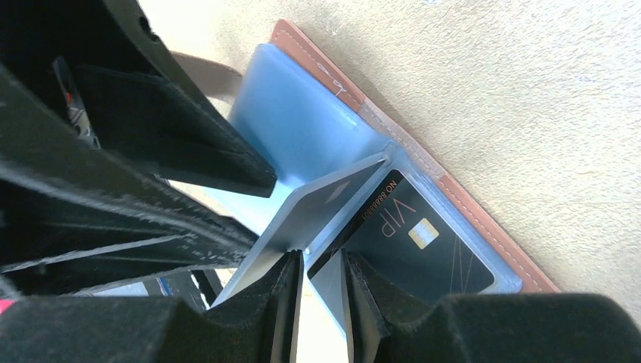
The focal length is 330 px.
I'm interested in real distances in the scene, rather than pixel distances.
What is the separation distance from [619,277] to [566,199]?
0.03 metres

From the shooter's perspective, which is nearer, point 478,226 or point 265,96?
point 478,226

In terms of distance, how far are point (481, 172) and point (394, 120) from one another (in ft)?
0.13

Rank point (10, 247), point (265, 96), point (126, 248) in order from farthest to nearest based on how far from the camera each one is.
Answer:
point (265, 96) > point (126, 248) > point (10, 247)

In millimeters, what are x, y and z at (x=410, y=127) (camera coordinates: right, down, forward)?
(34, -23, 132)

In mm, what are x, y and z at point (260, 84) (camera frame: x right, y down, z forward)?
(-29, -44, 144)

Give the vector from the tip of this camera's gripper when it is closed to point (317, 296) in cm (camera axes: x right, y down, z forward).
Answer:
(-0.2, 2.4, 3.0)

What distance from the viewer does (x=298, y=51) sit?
5.84 inches

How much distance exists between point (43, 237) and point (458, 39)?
14.9cm

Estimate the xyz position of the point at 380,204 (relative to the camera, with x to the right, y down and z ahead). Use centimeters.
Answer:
(2.3, 0.8, 13.9)

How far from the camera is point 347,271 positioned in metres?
0.13

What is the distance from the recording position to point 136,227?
0.11 metres

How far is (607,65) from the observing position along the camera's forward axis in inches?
3.57

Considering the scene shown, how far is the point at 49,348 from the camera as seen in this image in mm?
30

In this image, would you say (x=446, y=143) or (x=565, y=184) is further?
(x=446, y=143)

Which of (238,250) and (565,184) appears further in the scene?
(238,250)

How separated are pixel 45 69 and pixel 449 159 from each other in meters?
0.14

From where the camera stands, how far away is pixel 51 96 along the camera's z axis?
108mm

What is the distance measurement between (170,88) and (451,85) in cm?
10.1

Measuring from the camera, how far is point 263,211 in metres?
0.17

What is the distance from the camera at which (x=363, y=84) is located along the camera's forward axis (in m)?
0.14

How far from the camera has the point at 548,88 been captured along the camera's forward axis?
100 millimetres

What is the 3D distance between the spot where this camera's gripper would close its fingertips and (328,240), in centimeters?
1.8

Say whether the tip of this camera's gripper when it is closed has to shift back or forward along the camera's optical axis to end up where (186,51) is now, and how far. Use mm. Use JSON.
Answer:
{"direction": "forward", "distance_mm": 72}

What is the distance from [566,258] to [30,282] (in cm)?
17.3

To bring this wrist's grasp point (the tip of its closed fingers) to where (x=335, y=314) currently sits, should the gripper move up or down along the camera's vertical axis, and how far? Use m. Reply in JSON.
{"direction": "down", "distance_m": 0.030}

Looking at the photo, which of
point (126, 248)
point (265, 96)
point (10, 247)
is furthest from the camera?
point (265, 96)
